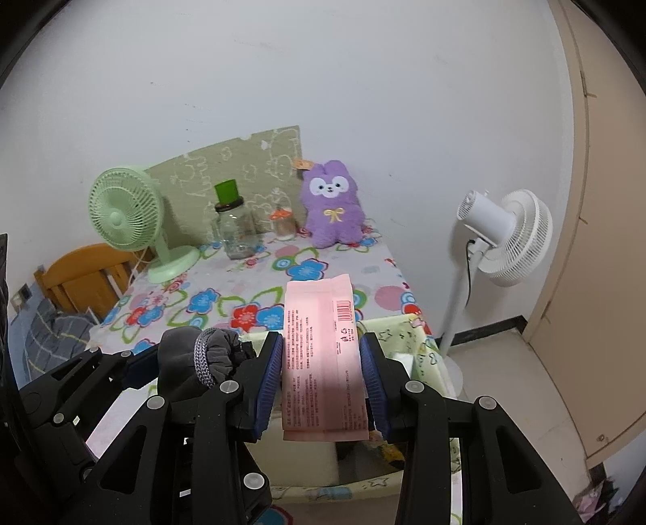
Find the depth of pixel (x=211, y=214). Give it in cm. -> 65.6 cm.
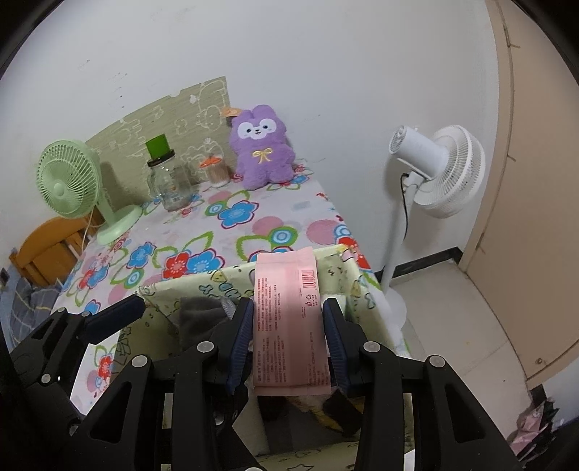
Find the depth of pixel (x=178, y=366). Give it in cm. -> 6.4 cm.
